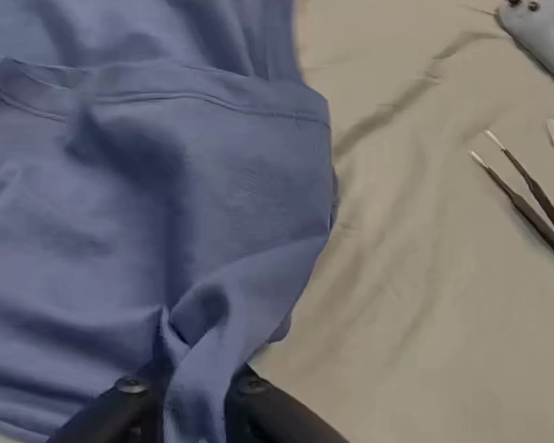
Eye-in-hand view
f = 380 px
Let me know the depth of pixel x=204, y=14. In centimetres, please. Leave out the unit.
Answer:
21
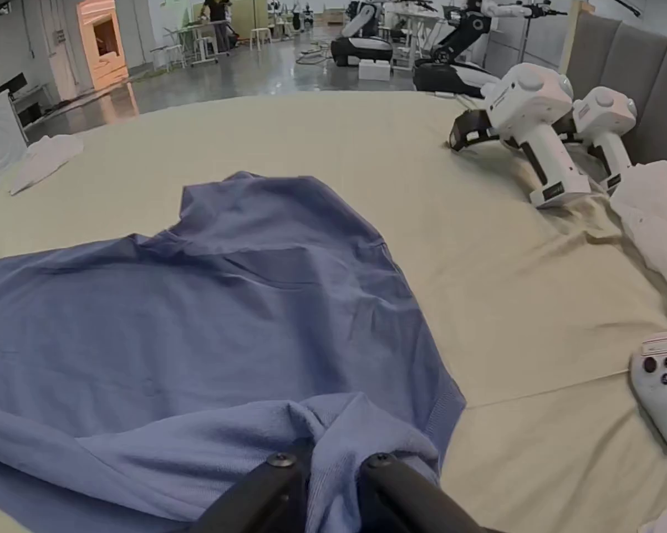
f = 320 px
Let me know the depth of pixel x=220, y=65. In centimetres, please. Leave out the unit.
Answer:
407
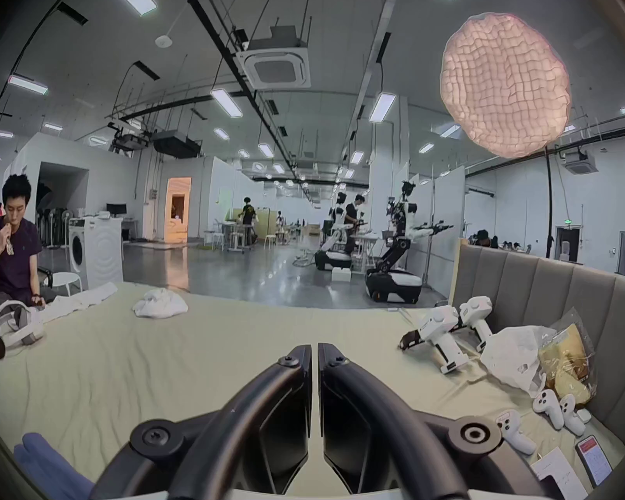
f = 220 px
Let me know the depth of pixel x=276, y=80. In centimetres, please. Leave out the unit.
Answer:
293
